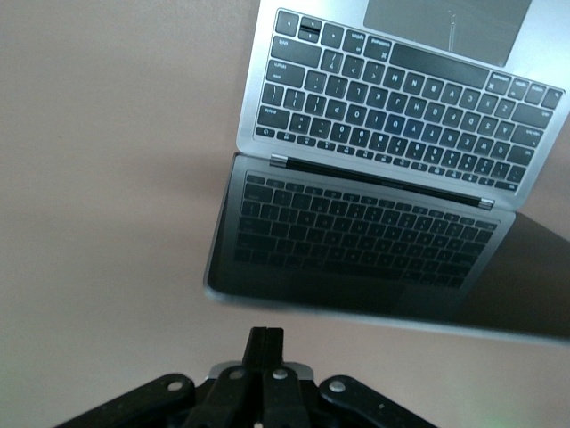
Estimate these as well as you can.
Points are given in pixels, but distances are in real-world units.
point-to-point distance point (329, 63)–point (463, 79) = 4.8 inches.
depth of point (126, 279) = 13.7 inches.
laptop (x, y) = (392, 98)
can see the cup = No.
